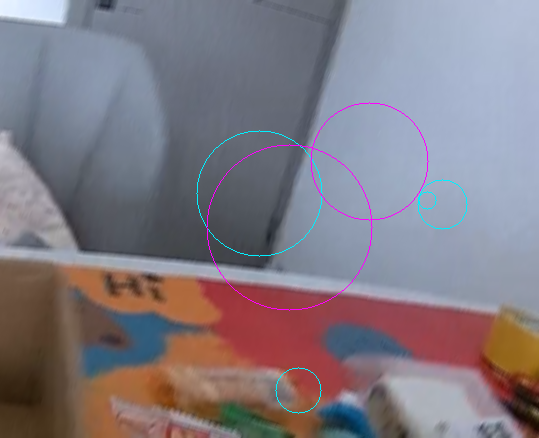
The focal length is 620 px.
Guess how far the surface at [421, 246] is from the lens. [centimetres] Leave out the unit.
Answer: 147.7
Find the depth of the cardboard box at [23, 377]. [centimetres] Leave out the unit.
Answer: 32.8
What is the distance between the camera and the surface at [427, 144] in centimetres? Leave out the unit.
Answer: 152.2
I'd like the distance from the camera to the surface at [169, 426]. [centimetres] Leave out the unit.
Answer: 14.8
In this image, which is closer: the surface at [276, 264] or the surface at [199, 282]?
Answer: surface at [199, 282]
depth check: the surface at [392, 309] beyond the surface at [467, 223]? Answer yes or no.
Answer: no
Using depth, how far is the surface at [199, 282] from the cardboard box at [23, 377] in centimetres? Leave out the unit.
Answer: 26.1
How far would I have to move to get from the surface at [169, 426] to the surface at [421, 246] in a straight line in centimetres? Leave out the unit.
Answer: 138.7
